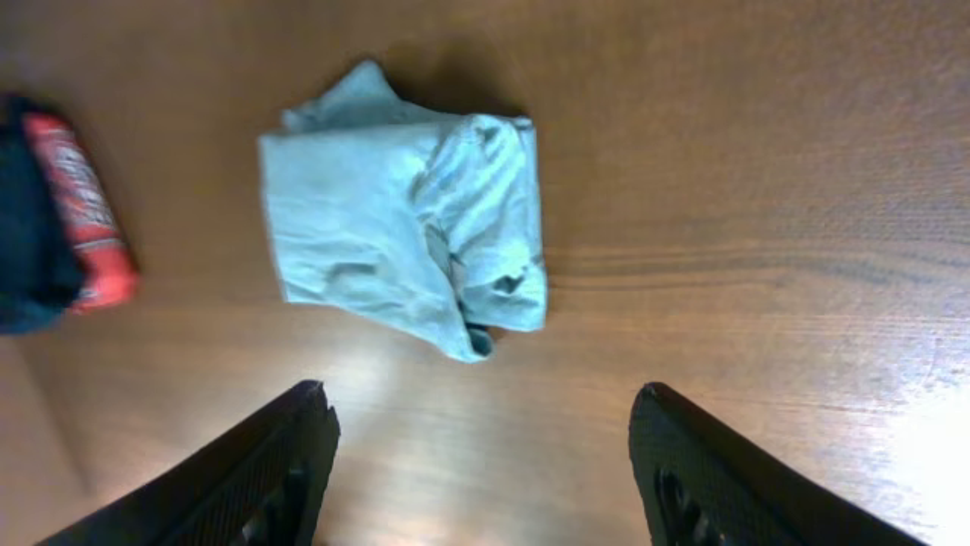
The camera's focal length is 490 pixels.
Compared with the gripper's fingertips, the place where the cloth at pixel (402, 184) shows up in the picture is higher.
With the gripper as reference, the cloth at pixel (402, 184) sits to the left.
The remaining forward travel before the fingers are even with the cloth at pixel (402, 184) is 219 millimeters.
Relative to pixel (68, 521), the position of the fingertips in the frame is higher.
